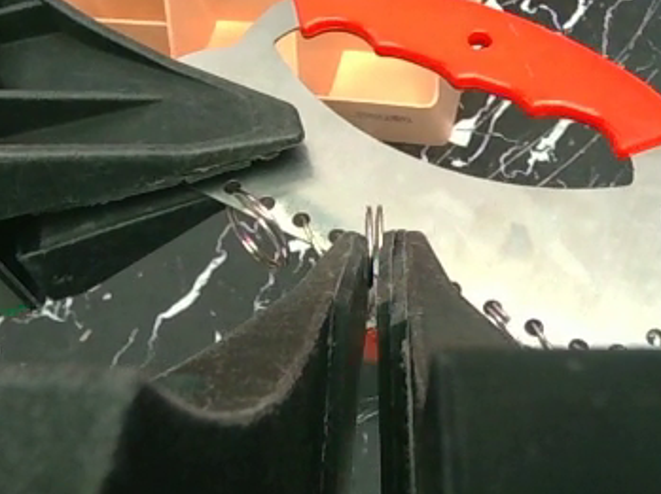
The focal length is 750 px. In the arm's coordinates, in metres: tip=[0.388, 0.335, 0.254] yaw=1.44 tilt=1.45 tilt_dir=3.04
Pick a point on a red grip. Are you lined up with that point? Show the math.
Red grip: at (482, 48)
Spot straight below the gripper: (509, 457)
Gap right in the picture: about 0.022 m, after correcting for the viewing angle (in raw pixels, the point is left of the landing spot)
Gap up in the picture: about 0.071 m
Picture right, in the arm's axes = (cos(yaw), sin(yaw)) = (cos(1.44), sin(1.44)) = (0.130, 0.991)
Picture up, in the arm's axes = (-sin(yaw), cos(yaw)) = (-0.991, 0.130)
Move = gap right * picture right + gap up * picture up = 0.022 * (0.130, 0.991) + 0.071 * (-0.991, 0.130) = (-0.068, 0.031) m
Target = tip + move = (0.388, 0.335) + (-0.068, 0.031) = (0.320, 0.366) m
Length of the move = sqrt((-0.068)^2 + 0.031^2) = 0.075 m
Lined up (within 0.02 m)? 0.075 >= 0.02, so no
